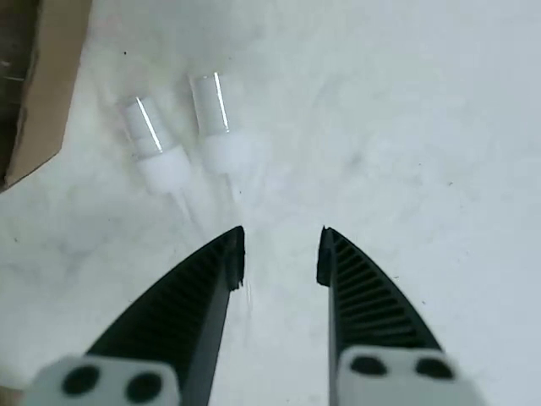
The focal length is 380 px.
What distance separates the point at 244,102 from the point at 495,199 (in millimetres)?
172

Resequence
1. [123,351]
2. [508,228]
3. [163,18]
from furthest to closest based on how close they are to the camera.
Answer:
1. [508,228]
2. [163,18]
3. [123,351]

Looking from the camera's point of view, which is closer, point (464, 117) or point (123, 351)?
point (123, 351)

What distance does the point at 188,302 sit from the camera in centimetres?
10.2

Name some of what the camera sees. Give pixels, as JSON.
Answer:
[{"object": "box", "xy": [42, 94]}]

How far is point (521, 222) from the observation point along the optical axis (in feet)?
0.84

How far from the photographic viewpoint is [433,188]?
24.1 centimetres

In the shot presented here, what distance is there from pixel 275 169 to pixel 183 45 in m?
0.08

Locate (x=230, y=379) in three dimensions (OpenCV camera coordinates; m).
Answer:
(-0.035, 0.123, 0.267)

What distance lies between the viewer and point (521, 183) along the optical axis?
247 mm

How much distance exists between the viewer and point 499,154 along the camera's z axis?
0.24 m

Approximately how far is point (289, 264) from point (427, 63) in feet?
0.47

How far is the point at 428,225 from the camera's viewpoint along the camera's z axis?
0.816ft

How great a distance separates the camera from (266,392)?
0.896 feet

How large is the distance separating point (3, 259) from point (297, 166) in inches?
7.35

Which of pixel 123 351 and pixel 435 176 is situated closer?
pixel 123 351

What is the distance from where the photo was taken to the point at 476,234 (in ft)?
0.84

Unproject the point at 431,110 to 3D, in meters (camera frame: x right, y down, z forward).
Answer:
(0.089, -0.055, 0.226)
